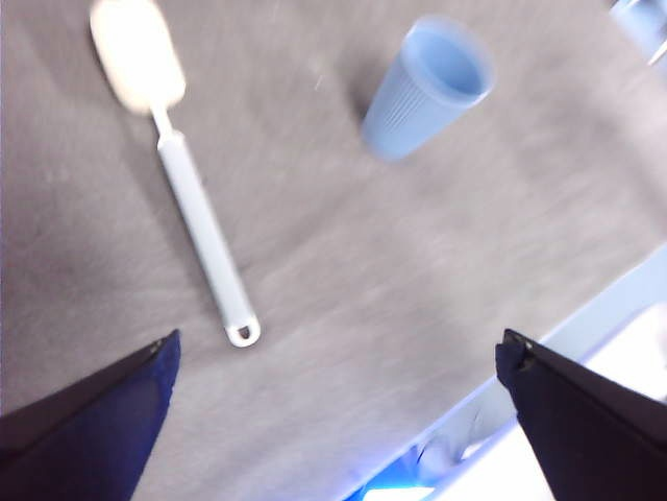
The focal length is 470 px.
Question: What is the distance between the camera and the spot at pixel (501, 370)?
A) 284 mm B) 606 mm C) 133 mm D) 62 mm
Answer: C

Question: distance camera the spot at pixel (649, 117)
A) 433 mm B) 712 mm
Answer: B

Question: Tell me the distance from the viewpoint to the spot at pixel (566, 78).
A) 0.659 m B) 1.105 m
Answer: A

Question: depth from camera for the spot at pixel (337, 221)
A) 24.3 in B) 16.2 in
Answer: B

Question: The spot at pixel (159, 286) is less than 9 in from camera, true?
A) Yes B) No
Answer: B

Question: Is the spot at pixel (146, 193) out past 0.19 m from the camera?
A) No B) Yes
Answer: B

